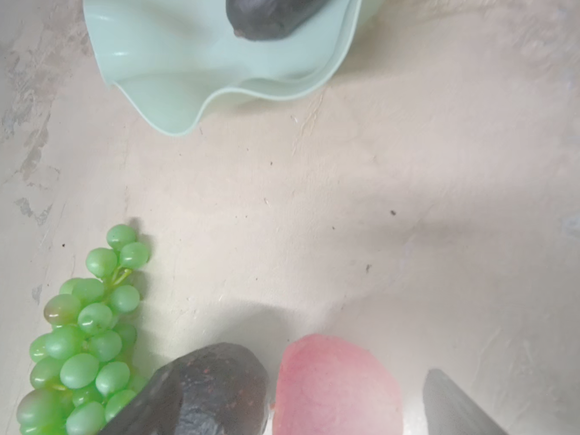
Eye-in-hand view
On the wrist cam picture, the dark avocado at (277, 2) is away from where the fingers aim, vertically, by 4.7 in up.
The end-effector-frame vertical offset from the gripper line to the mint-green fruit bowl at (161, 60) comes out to 3.6 in up.
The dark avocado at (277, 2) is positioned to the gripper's left.
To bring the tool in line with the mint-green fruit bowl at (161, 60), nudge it left.
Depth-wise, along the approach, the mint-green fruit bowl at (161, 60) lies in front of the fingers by 6.5 in.
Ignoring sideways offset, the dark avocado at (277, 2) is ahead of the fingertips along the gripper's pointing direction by 5.3 in.
